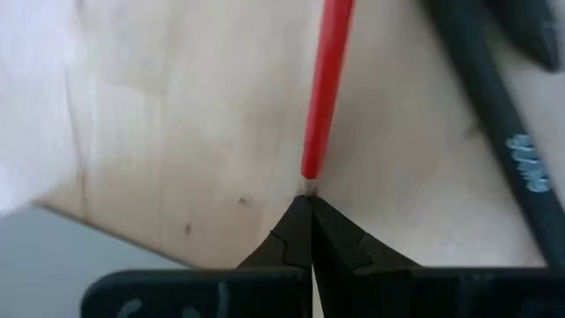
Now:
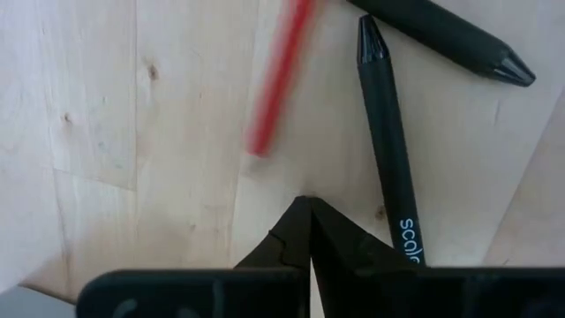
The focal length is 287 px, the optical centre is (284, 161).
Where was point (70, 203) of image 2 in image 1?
[85, 113]
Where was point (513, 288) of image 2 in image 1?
on the gripper
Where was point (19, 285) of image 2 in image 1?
[30, 205]
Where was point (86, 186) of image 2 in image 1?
[105, 92]
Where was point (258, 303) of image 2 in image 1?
on the gripper
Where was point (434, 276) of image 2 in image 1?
on the gripper
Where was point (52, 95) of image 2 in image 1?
out of view
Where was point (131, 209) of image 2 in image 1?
[158, 122]
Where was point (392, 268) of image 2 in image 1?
on the gripper
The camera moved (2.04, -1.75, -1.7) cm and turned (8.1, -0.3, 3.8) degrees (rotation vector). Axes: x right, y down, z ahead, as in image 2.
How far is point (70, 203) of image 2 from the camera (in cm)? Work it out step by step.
Same point in image 1: (85, 113)
Lens distortion: small
Without the rotation = (85, 113) rotated by (-8.1, 0.3, -3.8) degrees = (88, 167)
Shift in y = 167 - 203 = -36 px
Pixels from centre = 167 - 161 = 6 px
Depth = (focal length * move down - pixels from centre * move ahead) / shift = (287 * (-1.75) - 6 * (-1.7)) / (-36) = (-502.25 - (-10.2)) / (-36) = -492.05 / (-36) = 13.7 cm
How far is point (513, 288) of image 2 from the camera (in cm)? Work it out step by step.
Same point in image 1: it moves with the camera, so can't triangulate
Estimated depth ≈ 3.6 cm
